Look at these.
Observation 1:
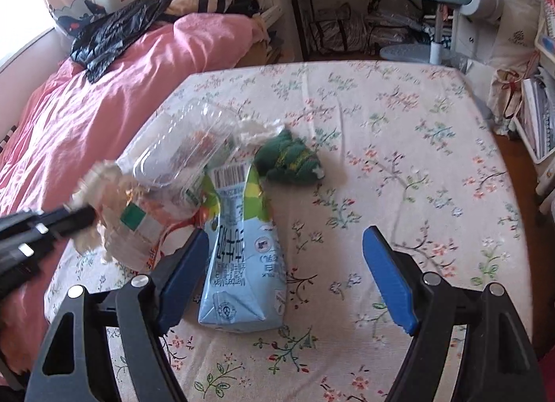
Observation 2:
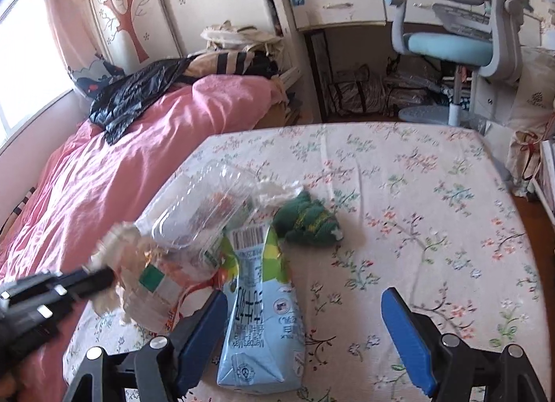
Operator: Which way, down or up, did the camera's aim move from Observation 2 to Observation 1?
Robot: down
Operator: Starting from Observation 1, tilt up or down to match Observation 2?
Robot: up
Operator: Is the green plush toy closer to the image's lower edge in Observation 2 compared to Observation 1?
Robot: yes
